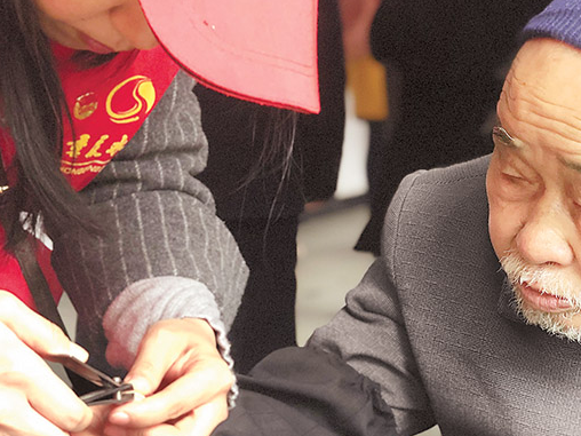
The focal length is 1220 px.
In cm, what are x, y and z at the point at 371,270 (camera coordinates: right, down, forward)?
(10, 6, 144)

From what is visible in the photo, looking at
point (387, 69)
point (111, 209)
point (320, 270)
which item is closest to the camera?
point (111, 209)

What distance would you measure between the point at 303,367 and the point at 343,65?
1091 mm

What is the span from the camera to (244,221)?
6.74ft

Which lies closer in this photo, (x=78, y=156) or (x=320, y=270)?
(x=78, y=156)

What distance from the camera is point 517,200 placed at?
121cm

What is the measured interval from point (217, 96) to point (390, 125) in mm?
889

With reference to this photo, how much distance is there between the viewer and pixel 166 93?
52.5 inches

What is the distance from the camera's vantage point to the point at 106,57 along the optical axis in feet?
3.88

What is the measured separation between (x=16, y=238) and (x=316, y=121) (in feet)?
3.36

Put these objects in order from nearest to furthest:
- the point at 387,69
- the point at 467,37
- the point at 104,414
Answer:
the point at 104,414 < the point at 467,37 < the point at 387,69

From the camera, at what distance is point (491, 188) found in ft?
4.06

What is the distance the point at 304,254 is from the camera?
508 cm

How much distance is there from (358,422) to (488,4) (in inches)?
45.2

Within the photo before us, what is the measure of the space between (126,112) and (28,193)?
16 cm

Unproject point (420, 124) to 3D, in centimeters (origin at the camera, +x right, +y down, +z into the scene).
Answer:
(26, -19, 244)

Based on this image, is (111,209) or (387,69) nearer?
(111,209)

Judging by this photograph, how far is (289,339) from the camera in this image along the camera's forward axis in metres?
2.21

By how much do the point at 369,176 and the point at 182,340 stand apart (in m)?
3.03

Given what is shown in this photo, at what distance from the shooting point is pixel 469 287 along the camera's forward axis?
4.39 ft

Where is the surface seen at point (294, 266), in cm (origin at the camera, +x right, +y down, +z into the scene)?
(1, 9, 221)

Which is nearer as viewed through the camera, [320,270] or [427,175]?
[427,175]

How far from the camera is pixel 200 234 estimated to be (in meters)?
1.33
